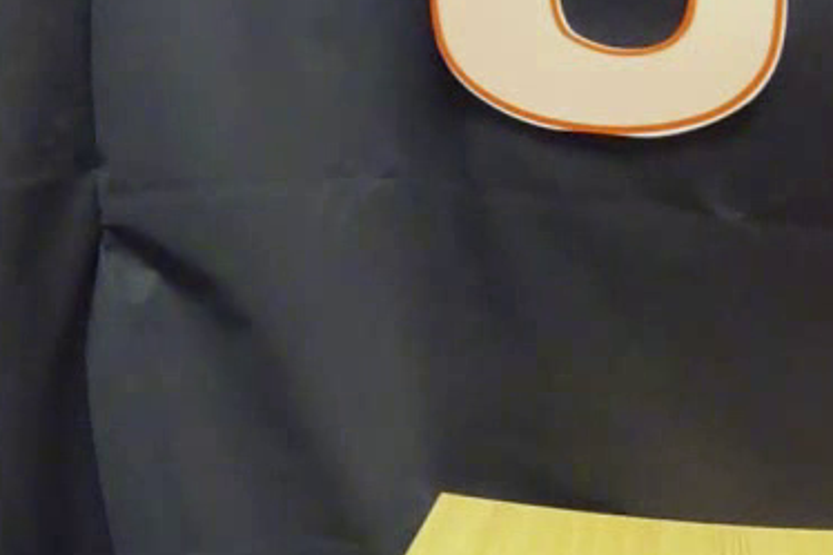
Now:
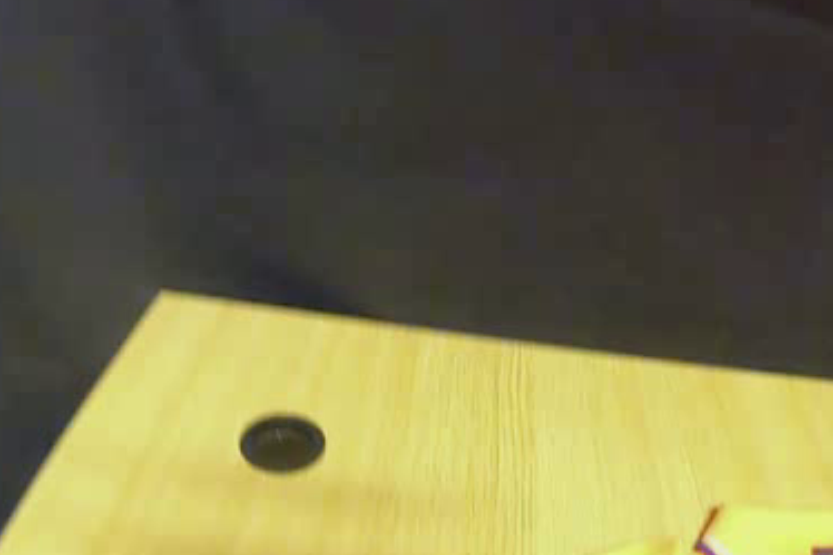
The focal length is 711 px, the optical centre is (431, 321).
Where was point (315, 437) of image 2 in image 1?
out of view
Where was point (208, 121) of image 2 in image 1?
[507, 350]
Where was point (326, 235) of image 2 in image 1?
[594, 441]
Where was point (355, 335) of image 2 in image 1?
[608, 521]
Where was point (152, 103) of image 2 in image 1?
[463, 335]
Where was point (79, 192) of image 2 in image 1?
[395, 402]
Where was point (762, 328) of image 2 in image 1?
out of view
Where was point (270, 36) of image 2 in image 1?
[561, 286]
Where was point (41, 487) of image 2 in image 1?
out of view
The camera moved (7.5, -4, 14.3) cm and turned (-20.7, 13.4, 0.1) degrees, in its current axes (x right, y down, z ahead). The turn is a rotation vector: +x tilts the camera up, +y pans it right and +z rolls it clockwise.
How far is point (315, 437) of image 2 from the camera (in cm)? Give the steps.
In image 1: out of view, so can't triangulate
Depth by eye ≈ 46.7 cm
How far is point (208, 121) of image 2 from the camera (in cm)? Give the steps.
In image 1: (507, 350)
Lens distortion: too large to triangulate
Depth by eye ≈ 44.9 cm
